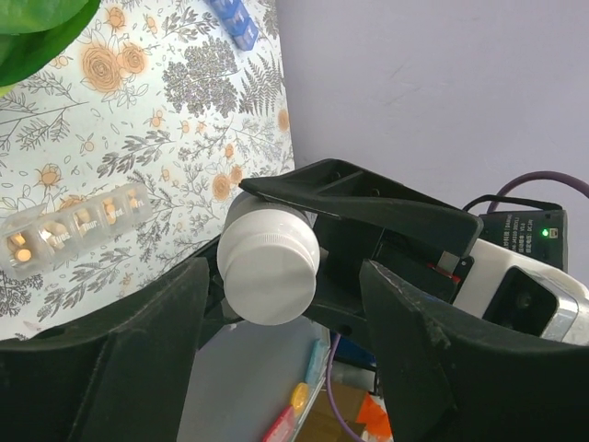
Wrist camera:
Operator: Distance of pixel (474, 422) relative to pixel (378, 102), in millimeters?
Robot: About 639 millimeters.
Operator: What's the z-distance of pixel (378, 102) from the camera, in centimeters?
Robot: About 63.8 centimeters.
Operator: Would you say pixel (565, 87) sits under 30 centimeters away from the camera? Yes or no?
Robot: No.
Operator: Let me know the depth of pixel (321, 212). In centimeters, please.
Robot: About 18.8 centimeters.
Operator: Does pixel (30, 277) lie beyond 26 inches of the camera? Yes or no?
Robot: No.
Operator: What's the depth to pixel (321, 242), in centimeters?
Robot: About 24.7 centimeters.
